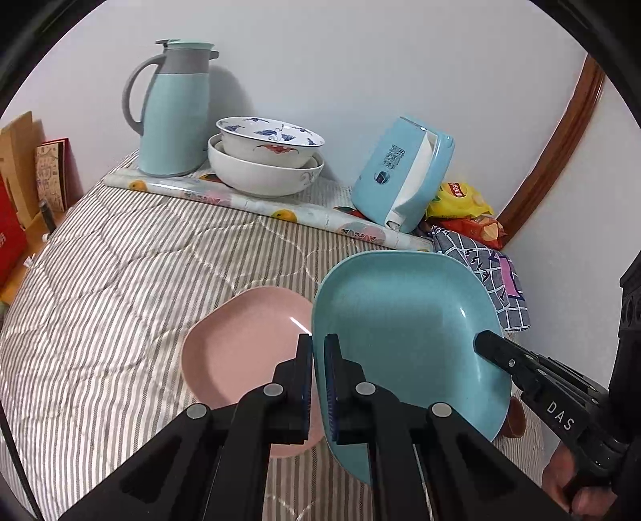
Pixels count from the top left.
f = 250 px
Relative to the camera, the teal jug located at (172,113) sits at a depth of 26.4 cm.
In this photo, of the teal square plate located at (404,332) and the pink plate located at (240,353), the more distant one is the pink plate.
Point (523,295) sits 41.3 cm from the camera.
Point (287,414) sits 6.9 cm from the camera.
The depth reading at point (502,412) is 11.2 cm.
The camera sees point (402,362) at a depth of 14.6 cm.
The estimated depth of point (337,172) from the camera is 50.3 cm.
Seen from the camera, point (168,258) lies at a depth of 25.7 cm.
